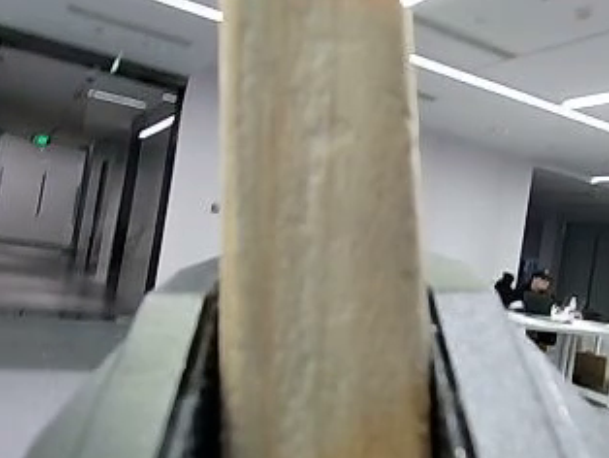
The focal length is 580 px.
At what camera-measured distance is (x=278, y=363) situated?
0.212 feet

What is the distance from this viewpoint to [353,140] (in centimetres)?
6.9

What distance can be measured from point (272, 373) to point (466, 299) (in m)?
0.026

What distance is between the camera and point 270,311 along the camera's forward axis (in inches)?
2.58

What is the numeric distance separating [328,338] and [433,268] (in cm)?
2.1

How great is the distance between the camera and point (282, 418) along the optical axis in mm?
64

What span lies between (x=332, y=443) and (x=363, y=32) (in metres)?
0.049

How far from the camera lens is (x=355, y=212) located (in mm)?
67

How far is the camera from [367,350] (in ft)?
0.211

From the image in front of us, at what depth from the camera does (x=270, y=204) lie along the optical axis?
0.068 metres

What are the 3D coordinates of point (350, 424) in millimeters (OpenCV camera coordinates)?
(5, 21, 63)

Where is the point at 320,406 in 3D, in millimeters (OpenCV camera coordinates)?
(2, 19, 64)

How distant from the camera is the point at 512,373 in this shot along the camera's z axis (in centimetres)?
6.1

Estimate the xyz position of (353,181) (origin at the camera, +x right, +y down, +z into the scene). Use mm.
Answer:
(6, -6, 68)

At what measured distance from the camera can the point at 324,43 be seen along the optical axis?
7.2cm
